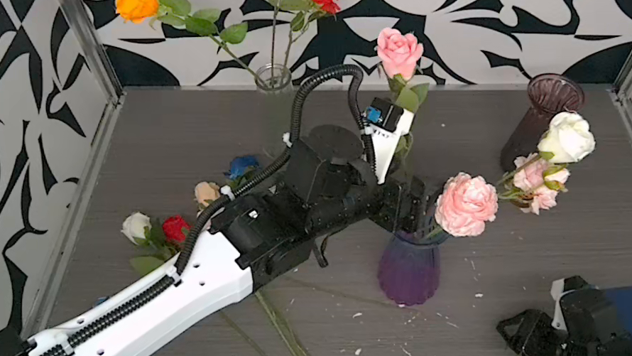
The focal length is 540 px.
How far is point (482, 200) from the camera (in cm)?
65.3
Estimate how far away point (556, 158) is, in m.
0.605
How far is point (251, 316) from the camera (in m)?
0.909
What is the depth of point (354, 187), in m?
0.604
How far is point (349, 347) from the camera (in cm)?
87.3
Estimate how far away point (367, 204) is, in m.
0.610
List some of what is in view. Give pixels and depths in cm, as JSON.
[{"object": "dark maroon glass vase", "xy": [551, 95], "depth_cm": 98.7}]
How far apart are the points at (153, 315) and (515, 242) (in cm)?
72.7
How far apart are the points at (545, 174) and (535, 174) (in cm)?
3.3
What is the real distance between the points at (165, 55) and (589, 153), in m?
0.936
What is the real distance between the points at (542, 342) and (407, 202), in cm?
32.8
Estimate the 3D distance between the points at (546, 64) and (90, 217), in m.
1.043
